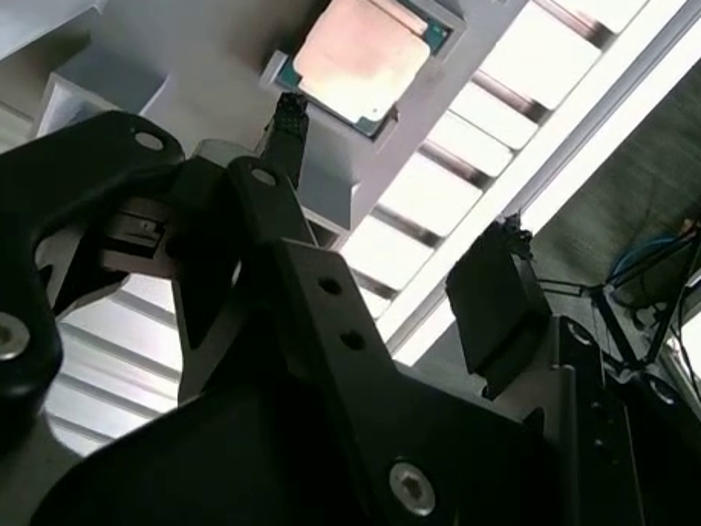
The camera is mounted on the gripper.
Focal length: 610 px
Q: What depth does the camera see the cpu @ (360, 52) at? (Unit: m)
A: 0.230 m.
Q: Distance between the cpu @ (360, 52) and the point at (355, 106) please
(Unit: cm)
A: 2.2 cm.
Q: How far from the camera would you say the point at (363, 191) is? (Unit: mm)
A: 283 mm.
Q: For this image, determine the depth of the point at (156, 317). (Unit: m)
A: 0.340 m.
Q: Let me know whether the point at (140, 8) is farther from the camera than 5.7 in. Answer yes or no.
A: Yes.
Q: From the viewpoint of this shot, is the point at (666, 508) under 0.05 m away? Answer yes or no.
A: No.
